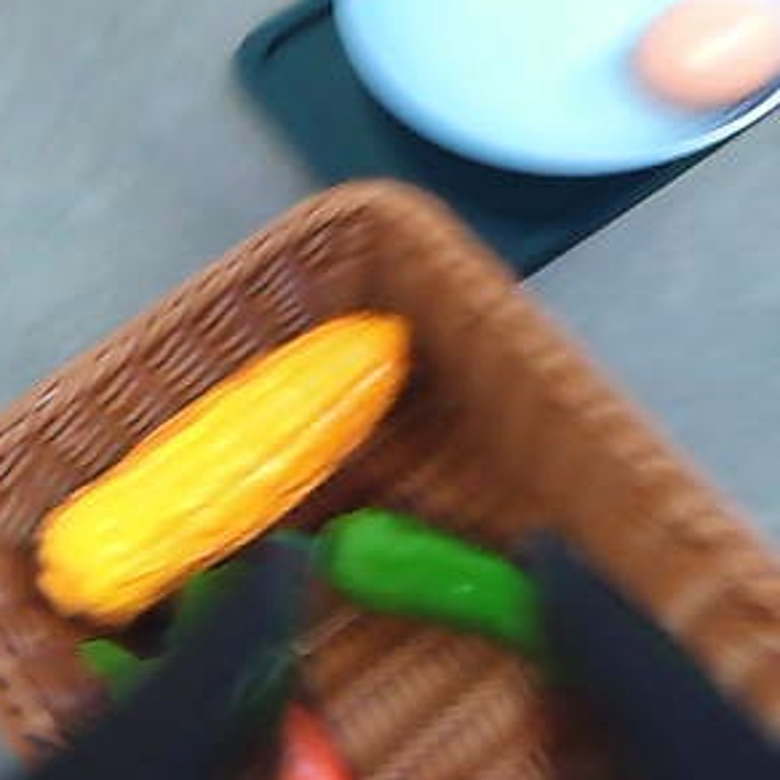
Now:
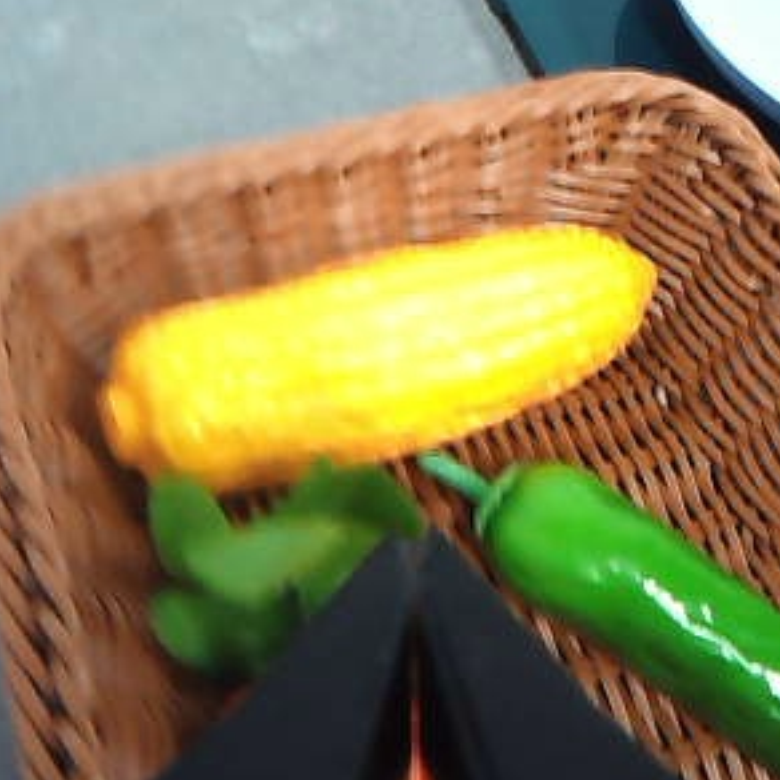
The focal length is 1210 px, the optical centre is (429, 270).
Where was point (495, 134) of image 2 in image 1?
[256, 271]
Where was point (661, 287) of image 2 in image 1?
[413, 334]
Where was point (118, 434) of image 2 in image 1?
[58, 601]
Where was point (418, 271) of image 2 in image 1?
[223, 410]
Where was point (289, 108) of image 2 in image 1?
[123, 258]
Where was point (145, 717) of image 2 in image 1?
out of view
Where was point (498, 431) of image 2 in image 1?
[332, 475]
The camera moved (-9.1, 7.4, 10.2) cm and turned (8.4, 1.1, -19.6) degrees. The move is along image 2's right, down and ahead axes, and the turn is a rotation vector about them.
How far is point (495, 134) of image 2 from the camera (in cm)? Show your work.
In image 1: (256, 271)
Lens distortion: small
Without the rotation = (256, 271) rotated by (-8.4, -1.1, 19.6) degrees = (211, 383)
Disparity in x = 211 - 495 = -284 px
Pixels from centre = 211 - 429 = -218 px
Depth = (focal length * move right - pixels from centre * move ahead) / disparity = (1210 * (-9.1) - (-218) * 10.2) / (-284) = (-11011 - (-2223.6)) / (-284) = -8787.4 / (-284) = 30.9 cm
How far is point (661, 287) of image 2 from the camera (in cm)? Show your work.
In image 1: (413, 334)
Lens distortion: small
Without the rotation = (413, 334) rotated by (-8.4, -1.1, 19.6) degrees = (338, 498)
Disparity in x = 338 - 661 = -323 px
Pixels from centre = 338 - 429 = -91 px
Depth = (focal length * move right - pixels from centre * move ahead) / disparity = (1210 * (-9.1) - (-91) * 10.2) / (-323) = (-11011 - (-928.2)) / (-323) = -10082.8 / (-323) = 31.2 cm
